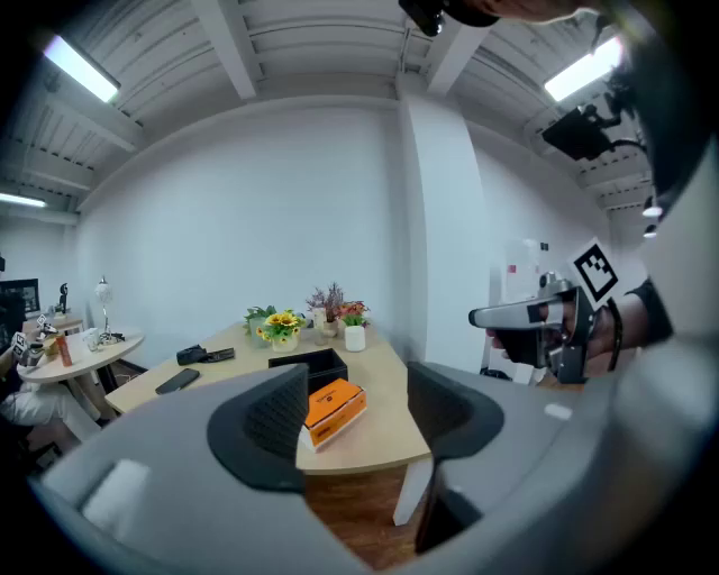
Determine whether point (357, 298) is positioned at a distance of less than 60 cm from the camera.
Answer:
nope
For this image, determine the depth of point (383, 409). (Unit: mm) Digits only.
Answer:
368
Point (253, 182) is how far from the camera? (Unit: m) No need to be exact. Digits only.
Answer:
1.10
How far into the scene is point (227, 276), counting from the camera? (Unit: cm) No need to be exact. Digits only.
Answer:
113
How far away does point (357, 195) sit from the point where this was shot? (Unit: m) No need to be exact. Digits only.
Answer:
1.23
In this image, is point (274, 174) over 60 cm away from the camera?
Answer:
yep
